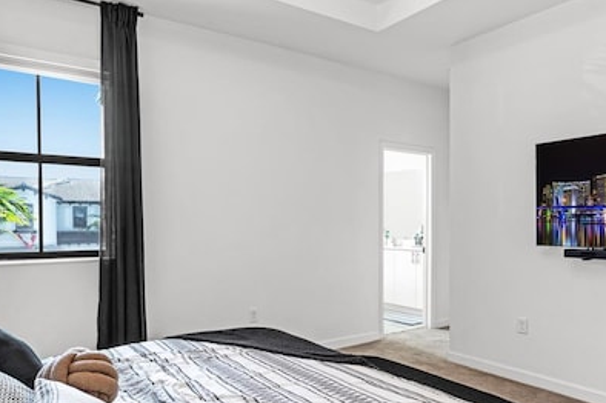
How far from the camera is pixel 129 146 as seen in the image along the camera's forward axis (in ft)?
11.7

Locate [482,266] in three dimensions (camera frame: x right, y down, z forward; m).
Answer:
(1.51, 0.55, 4.20)

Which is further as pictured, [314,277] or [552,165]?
[314,277]

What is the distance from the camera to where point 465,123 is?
4.36m

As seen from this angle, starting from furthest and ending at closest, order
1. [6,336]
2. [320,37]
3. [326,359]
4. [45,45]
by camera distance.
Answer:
[320,37]
[45,45]
[326,359]
[6,336]

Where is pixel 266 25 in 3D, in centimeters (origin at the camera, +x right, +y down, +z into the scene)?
(-29, -141, 405)

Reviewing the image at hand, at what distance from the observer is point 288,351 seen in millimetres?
2333

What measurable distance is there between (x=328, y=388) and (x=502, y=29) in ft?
11.2

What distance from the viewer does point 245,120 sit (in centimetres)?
436

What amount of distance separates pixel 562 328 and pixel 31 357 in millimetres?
3402

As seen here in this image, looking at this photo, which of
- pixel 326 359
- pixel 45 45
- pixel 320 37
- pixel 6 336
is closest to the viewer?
pixel 6 336

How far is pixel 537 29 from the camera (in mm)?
3825

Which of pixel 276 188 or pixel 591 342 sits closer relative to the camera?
pixel 591 342

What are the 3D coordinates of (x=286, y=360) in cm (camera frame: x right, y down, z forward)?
(-7, 71, 221)

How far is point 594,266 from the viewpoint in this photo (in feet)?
11.3

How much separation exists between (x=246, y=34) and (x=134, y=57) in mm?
1026

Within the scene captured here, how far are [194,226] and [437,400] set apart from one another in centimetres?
276

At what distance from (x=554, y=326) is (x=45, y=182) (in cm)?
380

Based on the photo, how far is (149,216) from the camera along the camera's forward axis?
383 centimetres

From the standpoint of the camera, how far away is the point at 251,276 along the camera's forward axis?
4.34m

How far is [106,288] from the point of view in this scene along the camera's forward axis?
3458 mm

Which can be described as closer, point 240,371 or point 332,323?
point 240,371

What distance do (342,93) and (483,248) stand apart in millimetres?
2021
